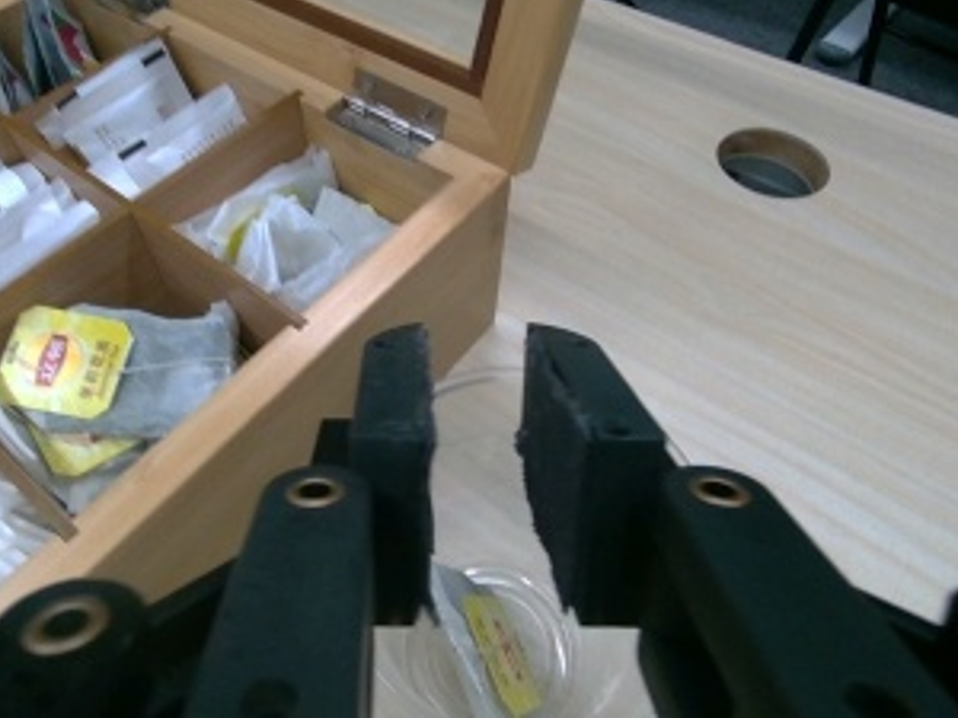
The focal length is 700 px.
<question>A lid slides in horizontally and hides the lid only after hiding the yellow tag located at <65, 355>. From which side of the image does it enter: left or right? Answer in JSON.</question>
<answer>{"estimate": "left"}</answer>
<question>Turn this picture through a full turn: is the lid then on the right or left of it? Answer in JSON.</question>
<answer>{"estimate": "left"}</answer>
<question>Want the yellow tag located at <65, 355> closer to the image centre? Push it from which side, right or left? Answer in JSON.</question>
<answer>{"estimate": "left"}</answer>
